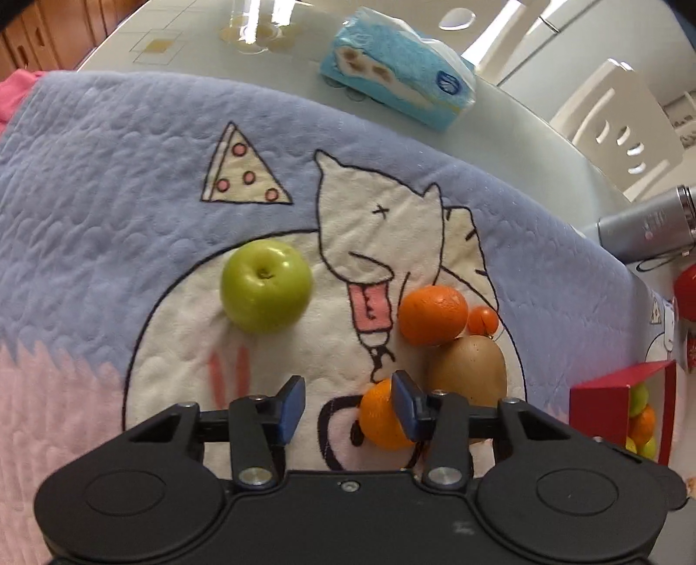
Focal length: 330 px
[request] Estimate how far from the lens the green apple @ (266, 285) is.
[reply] 13.6 cm
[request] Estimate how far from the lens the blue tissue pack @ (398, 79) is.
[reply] 22.0 cm
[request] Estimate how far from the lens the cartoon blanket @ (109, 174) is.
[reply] 14.5 cm
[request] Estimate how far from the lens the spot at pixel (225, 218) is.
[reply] 16.9 cm
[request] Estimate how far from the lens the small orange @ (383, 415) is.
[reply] 15.9 cm
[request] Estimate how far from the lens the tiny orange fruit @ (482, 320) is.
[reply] 20.1 cm
